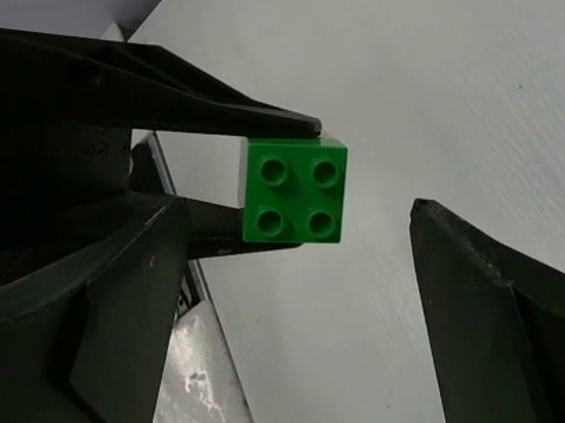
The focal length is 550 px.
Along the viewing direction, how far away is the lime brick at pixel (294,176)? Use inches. Roughly 6.6 inches.
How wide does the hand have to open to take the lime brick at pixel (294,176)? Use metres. I'd put it at 0.031 metres.
